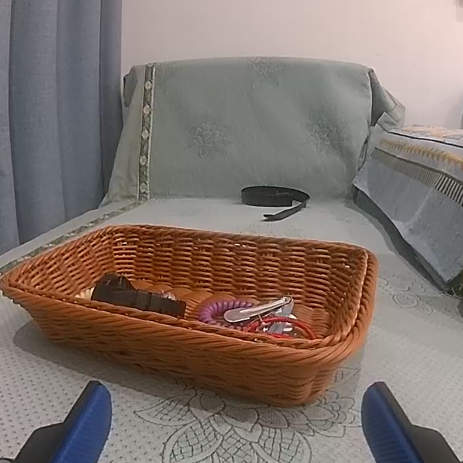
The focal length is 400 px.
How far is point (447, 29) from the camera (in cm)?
107.5
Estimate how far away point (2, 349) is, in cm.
31.1
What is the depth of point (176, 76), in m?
1.129
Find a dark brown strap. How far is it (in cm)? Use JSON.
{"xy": [137, 297], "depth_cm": 26.7}
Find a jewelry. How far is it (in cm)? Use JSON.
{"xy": [248, 312], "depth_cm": 31.1}
